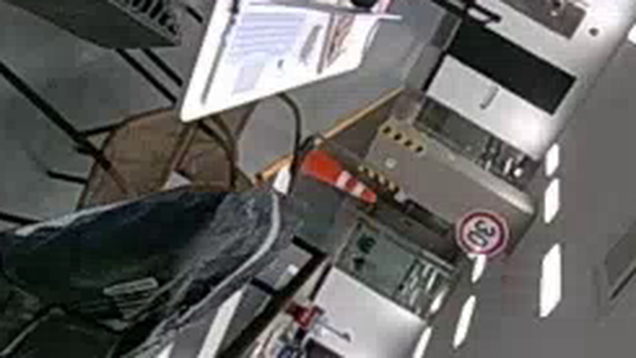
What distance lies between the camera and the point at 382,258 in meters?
10.259

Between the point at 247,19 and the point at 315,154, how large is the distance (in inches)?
153.90

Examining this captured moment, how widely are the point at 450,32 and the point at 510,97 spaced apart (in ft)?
4.578

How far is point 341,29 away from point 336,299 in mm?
9074

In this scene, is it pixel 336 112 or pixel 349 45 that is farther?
pixel 336 112

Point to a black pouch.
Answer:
(128,258)

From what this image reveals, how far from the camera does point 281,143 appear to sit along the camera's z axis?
15.194 ft

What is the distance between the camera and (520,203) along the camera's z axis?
7510 millimetres

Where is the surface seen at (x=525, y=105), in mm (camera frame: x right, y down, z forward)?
(3307, -1184, 8679)

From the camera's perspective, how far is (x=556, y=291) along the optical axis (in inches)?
186.63

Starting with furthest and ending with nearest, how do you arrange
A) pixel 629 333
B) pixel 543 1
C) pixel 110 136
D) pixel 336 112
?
pixel 543 1, pixel 336 112, pixel 629 333, pixel 110 136

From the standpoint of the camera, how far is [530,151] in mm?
8839

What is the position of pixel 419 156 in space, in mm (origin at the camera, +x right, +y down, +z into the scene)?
(1426, -306, 7771)

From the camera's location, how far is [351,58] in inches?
80.50

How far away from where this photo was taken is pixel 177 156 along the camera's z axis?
77.67 inches

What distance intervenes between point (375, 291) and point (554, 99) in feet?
15.085

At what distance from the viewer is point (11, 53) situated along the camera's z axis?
169.2cm

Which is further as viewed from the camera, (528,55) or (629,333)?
(528,55)
